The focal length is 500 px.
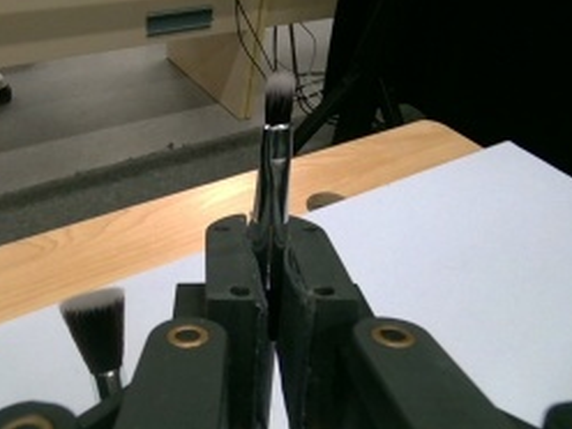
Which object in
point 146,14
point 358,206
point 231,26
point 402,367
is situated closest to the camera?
point 402,367

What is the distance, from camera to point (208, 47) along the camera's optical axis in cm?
181.5

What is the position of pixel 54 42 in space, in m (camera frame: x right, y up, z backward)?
(-0.600, 0.449, -1.236)

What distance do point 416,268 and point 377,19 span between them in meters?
1.153

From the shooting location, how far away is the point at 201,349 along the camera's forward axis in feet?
0.217

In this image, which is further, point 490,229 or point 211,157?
point 211,157

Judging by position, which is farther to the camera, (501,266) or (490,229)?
(490,229)

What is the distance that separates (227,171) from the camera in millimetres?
1556

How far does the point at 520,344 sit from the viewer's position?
1.256ft

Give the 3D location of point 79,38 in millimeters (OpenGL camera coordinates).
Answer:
(-547, 471, -1274)

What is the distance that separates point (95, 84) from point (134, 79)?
0.502 feet

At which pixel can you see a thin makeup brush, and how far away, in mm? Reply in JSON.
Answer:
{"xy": [275, 125], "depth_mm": 92}

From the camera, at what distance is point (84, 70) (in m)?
1.899

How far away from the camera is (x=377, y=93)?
1590mm

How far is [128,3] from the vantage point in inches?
51.23

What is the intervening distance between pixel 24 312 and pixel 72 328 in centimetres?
19.9

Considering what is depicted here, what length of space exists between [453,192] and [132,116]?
55.12 inches

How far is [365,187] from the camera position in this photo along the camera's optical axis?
0.539m
